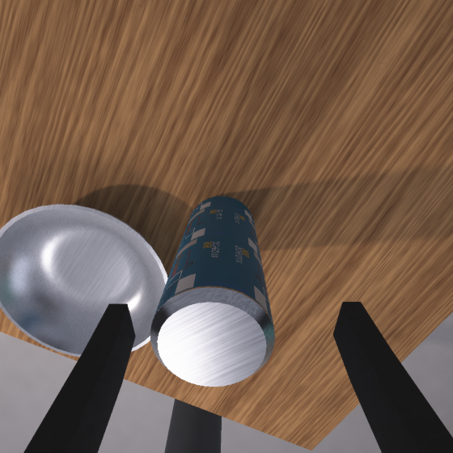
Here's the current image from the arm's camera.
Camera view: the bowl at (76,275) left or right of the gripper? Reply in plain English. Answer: The bowl at (76,275) lies to the gripper's left.
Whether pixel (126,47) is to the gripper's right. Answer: No
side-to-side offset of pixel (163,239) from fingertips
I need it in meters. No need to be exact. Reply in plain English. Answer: The left/right gap between the gripper fingers and pixel (163,239) measures 0.05 m left.
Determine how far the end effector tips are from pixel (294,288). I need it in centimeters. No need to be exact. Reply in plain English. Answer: The distance separating pixel (294,288) from the fingertips is 16 cm.
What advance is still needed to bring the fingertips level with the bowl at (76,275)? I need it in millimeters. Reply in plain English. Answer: The along-axis distance from the fingertips to the bowl at (76,275) works out to 117 mm.
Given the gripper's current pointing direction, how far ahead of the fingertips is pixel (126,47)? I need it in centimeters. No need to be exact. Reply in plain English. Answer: The fingertips would come level with pixel (126,47) after a forward move of 15 cm.
